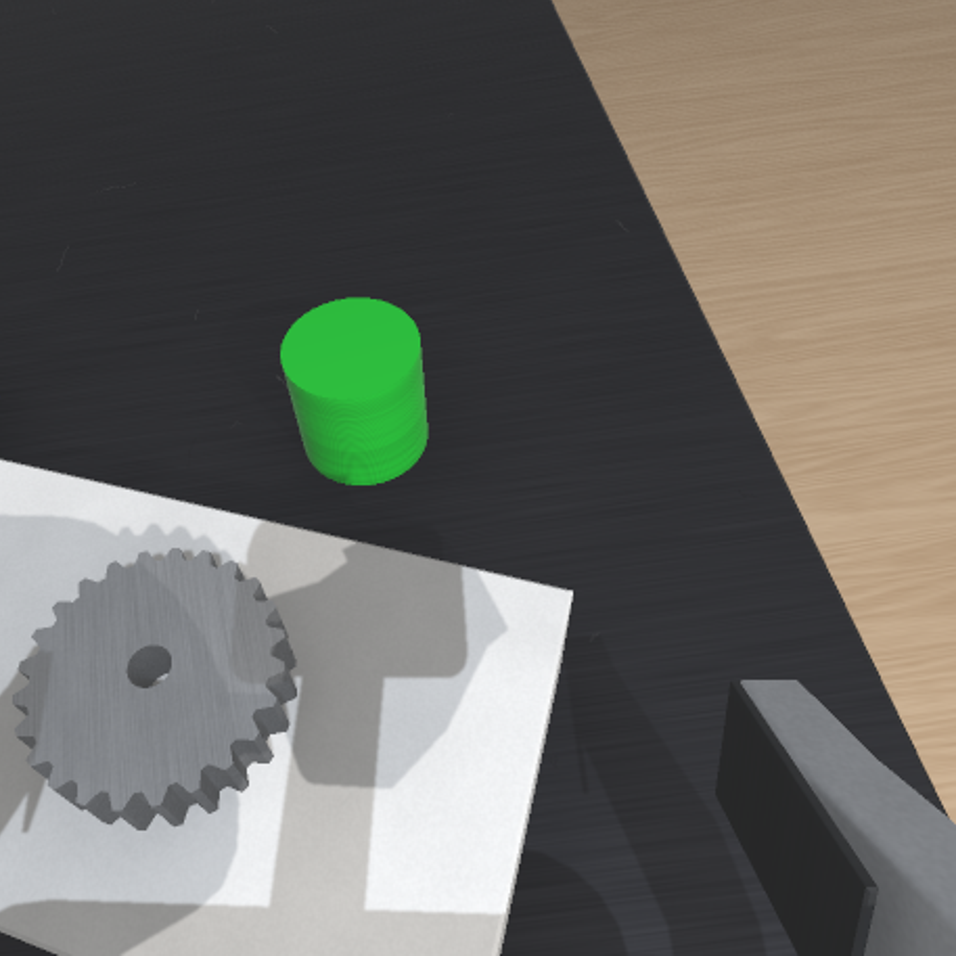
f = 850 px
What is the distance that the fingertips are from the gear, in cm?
5.5
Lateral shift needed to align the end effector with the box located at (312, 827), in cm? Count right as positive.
-0.5
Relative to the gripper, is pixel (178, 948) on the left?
Yes
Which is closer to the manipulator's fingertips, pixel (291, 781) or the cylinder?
pixel (291, 781)
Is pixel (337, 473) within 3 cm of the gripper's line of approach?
Yes
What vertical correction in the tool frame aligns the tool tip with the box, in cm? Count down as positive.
+4.3
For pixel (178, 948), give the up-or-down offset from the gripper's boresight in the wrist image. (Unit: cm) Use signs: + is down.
+5.5
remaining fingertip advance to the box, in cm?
3.1
